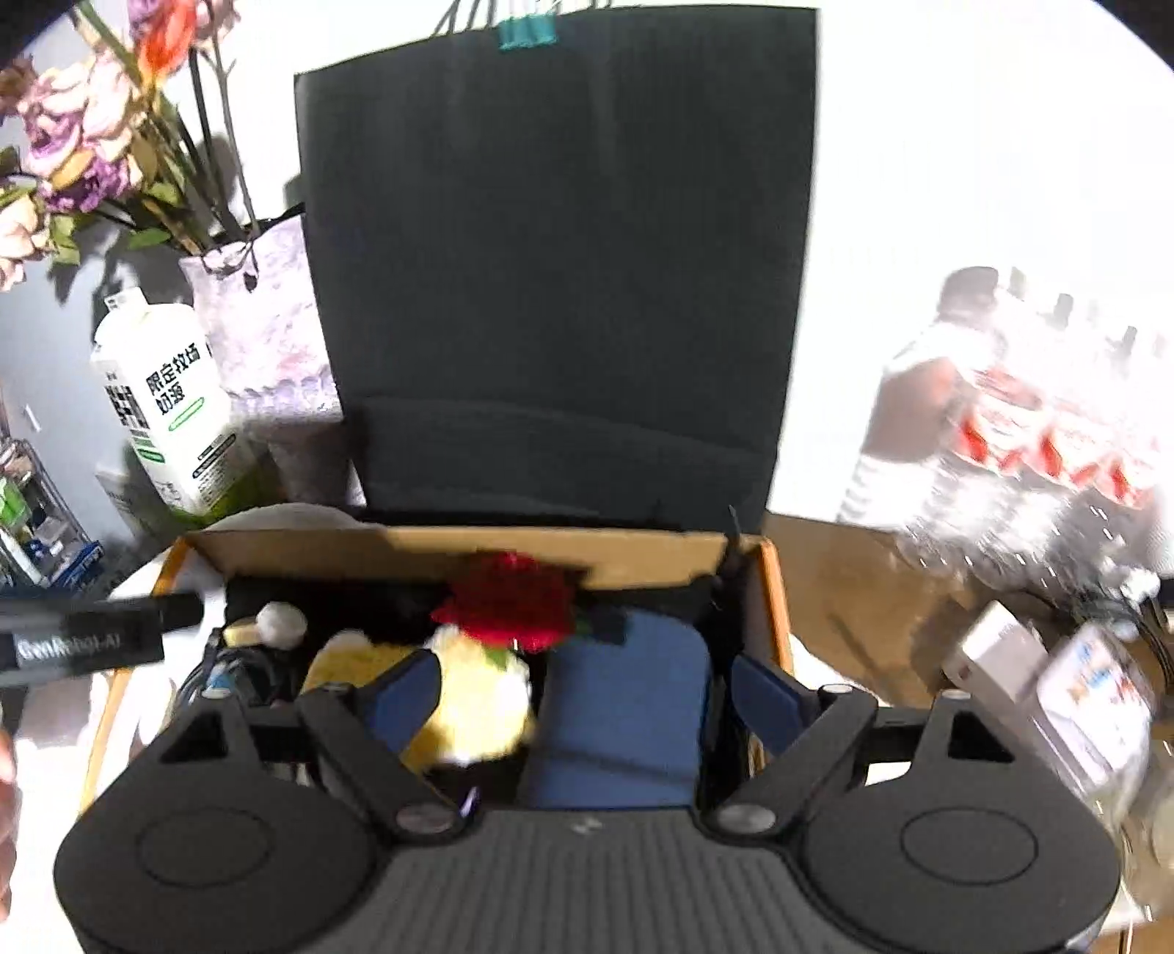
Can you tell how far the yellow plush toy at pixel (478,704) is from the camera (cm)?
I'd say 21 cm.
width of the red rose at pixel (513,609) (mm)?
Roughly 55 mm.
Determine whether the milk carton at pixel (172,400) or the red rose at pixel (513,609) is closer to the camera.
That's the red rose.
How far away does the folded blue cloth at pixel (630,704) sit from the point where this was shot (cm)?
Looks like 21 cm.
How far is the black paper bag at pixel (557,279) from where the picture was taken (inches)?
It's 9 in away.
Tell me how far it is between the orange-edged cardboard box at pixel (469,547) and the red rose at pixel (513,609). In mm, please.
46 mm
